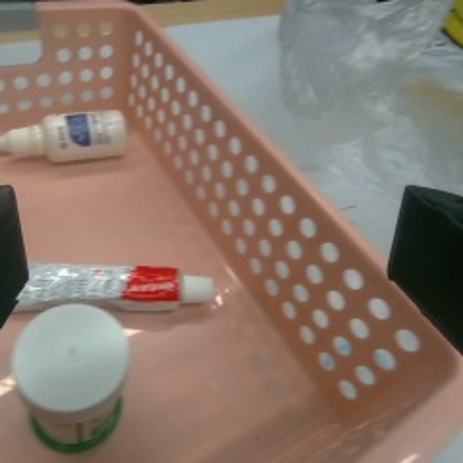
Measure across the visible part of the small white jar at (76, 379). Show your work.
Physical span ~ 3.7 cm
Endpoints: (14, 379), (126, 379)
Span in the image = 126 - 14 = 112 px
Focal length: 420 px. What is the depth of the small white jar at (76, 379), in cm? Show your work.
Distance from the camera = focal length * physical span / span in the image = 420 * 3.7 / 112 = 13.9 cm
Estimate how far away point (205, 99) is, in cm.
23.0
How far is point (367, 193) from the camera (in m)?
0.31
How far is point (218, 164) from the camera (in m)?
0.23
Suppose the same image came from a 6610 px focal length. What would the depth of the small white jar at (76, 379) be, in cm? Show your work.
Distance from the camera = focal length * physical span / span in the image = 6610 * 3.7 / 112 = 218.4 cm
